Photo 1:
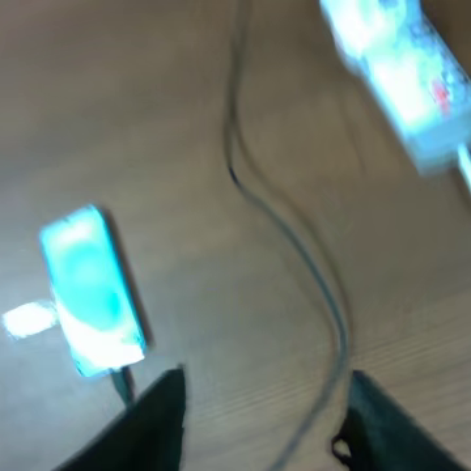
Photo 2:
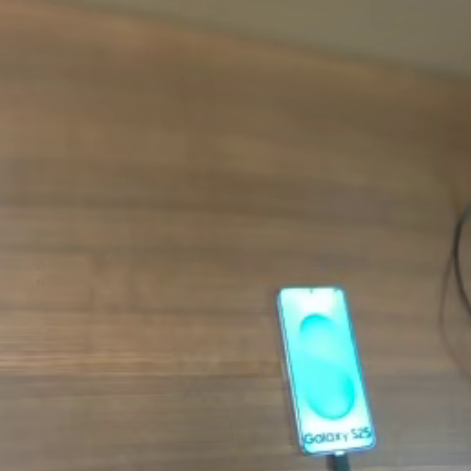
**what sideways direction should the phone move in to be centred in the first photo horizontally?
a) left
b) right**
b

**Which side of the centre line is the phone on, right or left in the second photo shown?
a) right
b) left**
a

